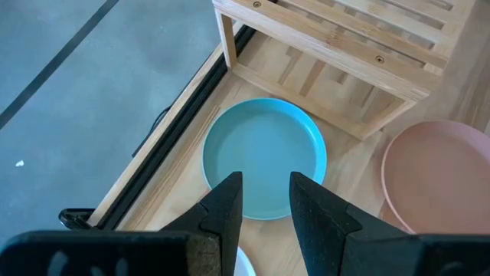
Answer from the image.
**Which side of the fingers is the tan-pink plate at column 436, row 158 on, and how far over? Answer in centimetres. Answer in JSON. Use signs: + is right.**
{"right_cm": 28.0}

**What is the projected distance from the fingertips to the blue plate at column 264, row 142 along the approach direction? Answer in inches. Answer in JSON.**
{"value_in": 10.9}

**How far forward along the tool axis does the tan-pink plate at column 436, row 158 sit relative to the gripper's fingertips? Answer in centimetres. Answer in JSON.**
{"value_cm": 24.8}

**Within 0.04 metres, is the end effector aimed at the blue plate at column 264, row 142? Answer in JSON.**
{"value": false}

